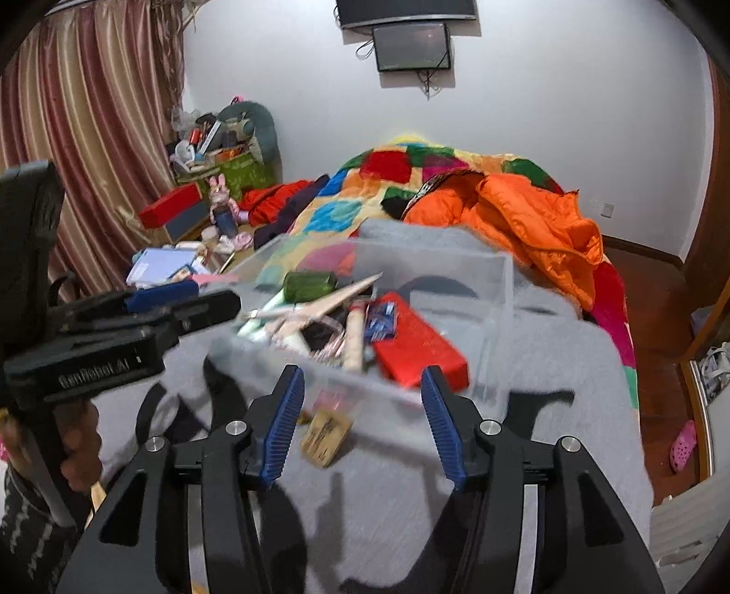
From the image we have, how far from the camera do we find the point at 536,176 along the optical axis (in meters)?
0.680

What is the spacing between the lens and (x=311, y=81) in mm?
1368

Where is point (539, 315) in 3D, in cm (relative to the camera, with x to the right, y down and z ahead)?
(18.2, 1.8, 25.7)

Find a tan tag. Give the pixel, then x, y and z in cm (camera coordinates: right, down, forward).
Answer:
[326, 435], at (-2.5, 9.2, 17.3)

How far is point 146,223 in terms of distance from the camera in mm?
962

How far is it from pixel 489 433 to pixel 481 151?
5.689 ft

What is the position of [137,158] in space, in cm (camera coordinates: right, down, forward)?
(-144.4, -89.9, 122.1)

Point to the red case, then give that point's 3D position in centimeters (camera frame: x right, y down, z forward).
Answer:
(416, 347), at (4.1, 4.0, 22.1)

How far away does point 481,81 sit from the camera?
111.9 cm

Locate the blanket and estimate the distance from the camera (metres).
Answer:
(573, 389), 0.181 metres

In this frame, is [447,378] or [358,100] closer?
[447,378]

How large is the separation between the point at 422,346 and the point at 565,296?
0.905 ft

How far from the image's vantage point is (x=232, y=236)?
3.607 feet

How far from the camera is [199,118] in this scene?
1.511m

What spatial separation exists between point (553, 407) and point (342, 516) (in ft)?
0.567

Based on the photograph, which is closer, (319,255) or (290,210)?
(319,255)

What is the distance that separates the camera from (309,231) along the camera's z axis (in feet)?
2.217

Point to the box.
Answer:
[499, 292]

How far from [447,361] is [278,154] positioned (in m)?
2.003

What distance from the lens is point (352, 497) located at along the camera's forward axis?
0.152 meters

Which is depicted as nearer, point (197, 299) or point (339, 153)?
point (197, 299)
